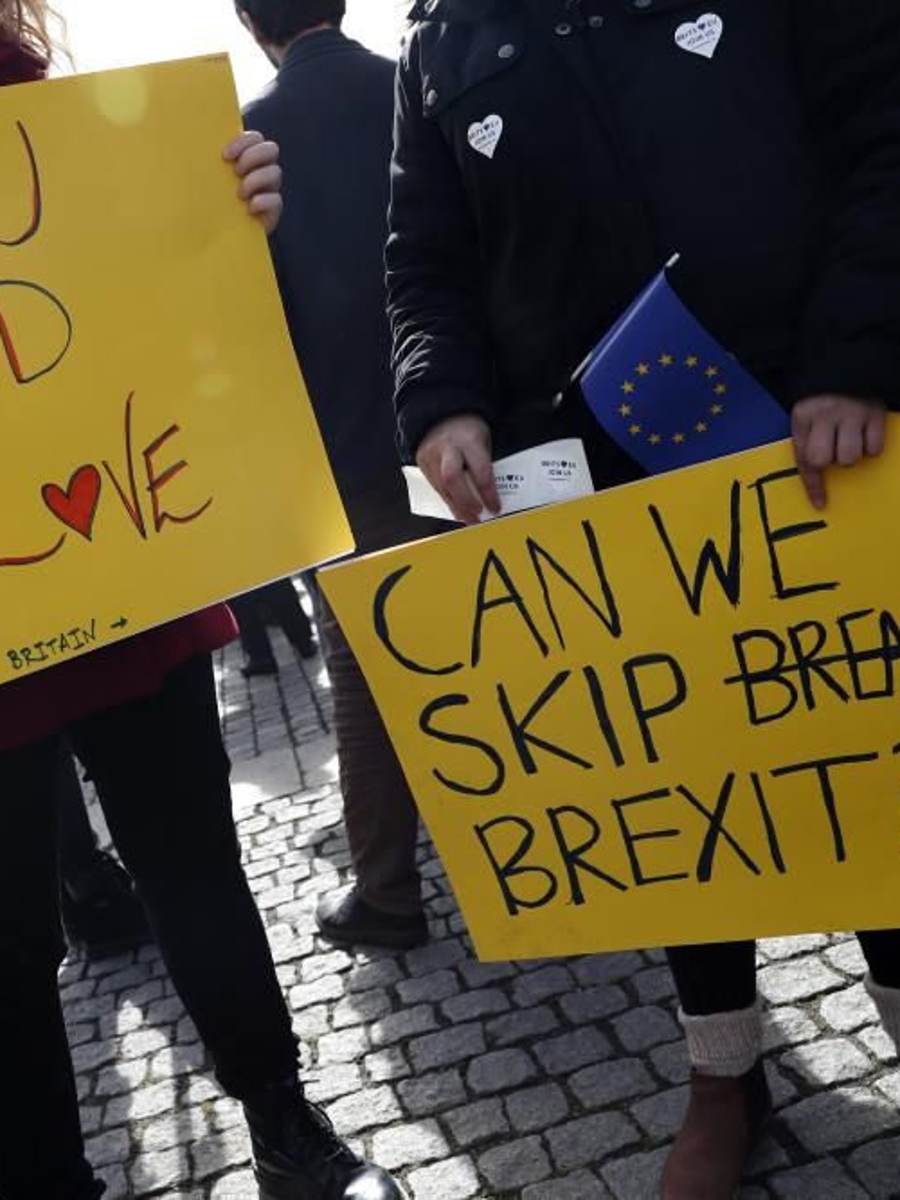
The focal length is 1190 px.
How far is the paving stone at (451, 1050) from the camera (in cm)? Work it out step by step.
Edge pixels: (408, 1056), (483, 1039)
Real size ~ 16.6 cm
Size in the image = sqrt((483 - 408)**2 + (1056 - 1039)**2) = 77 px
Distance = focal length * real size / size in the image = 1190 * 16.6 / 77 = 256.5 cm
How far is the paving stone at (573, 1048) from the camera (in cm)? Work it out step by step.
Edge pixels: (539, 1062), (606, 1039)
Real size ~ 14.7 cm
Size in the image = sqrt((606 - 539)**2 + (1062 - 1039)**2) = 71 px
Distance = focal length * real size / size in the image = 1190 * 14.7 / 71 = 246.4 cm
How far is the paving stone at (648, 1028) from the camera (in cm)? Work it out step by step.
Edge pixels: (620, 1033), (680, 1033)
Real size ~ 12.4 cm
Size in the image = 680 - 620 = 60 px
Distance = focal length * real size / size in the image = 1190 * 12.4 / 60 = 245.9 cm
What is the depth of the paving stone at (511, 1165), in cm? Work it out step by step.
Edge pixels: (480, 1169), (552, 1169)
Real size ~ 13.1 cm
Size in the image = 552 - 480 = 72 px
Distance = focal length * real size / size in the image = 1190 * 13.1 / 72 = 216.5 cm
